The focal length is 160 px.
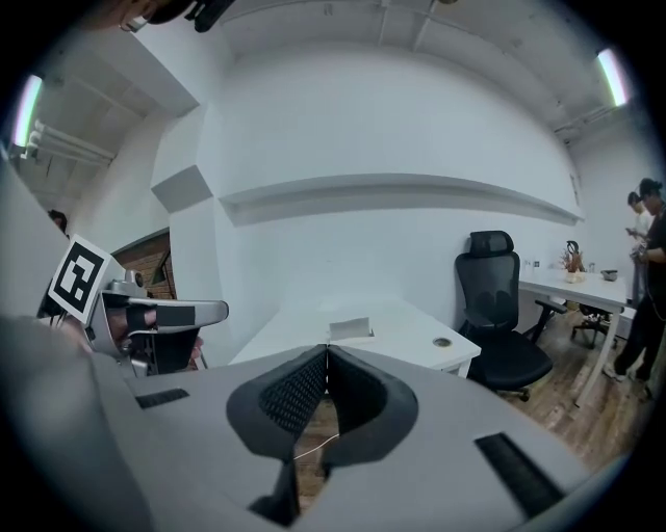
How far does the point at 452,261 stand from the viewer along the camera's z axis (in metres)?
0.899

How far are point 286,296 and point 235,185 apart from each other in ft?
2.296

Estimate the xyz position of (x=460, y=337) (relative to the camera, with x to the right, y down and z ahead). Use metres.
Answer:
(0.444, 0.246, 0.431)

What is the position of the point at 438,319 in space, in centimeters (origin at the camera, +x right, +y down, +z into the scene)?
(72.4, 36.2, 92.8)

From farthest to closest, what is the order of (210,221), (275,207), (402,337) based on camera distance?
1. (275,207)
2. (210,221)
3. (402,337)

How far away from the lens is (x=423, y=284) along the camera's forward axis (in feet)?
2.988

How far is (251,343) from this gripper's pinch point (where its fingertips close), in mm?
596

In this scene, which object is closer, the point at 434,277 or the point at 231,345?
the point at 231,345

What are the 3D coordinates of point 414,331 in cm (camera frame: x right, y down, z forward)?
(31.2, 25.0, 53.6)

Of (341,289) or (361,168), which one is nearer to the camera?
(361,168)

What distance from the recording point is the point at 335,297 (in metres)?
0.919

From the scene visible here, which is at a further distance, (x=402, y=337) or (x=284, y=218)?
(x=284, y=218)

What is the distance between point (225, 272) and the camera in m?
0.767

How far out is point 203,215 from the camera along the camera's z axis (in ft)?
2.293

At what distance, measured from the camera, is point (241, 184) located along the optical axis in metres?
0.716

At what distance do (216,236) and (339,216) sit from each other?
27.17 inches

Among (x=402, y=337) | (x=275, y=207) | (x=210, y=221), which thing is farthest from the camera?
(x=275, y=207)

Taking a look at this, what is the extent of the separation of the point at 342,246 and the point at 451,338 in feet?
2.234

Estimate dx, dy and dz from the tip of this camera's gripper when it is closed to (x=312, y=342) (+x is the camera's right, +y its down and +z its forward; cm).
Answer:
(-6.9, 23.3, 45.0)

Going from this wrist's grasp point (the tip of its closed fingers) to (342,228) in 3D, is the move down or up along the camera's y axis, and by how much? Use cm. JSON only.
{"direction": "up", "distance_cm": 27.6}

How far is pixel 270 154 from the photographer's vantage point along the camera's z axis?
2.309ft

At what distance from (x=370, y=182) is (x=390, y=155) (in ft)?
0.602

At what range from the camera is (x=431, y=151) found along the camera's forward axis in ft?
2.295

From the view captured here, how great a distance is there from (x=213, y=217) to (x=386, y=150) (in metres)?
0.989

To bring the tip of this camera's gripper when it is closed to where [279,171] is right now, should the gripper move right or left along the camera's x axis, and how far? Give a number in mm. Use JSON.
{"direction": "left", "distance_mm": 267}

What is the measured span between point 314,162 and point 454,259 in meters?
1.039

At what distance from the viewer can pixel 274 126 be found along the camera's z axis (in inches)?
27.12
